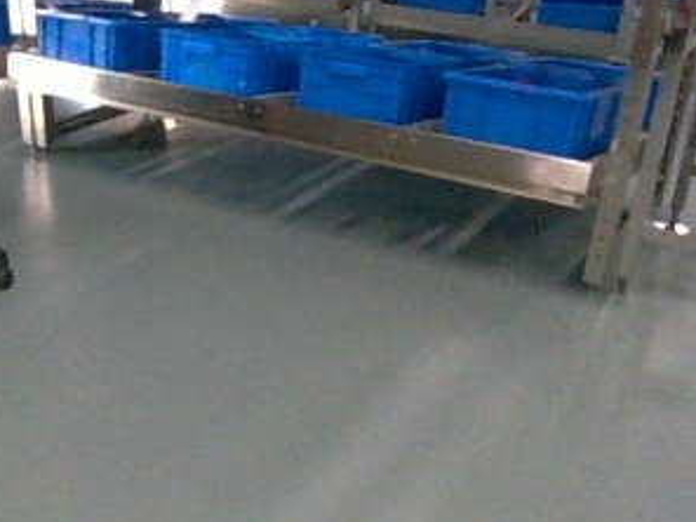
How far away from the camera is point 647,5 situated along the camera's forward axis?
2.220 m

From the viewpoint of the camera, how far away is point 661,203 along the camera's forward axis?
3.033 m

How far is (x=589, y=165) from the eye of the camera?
229.1cm

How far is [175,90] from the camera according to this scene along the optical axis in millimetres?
2755

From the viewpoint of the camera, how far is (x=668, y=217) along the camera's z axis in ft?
9.840
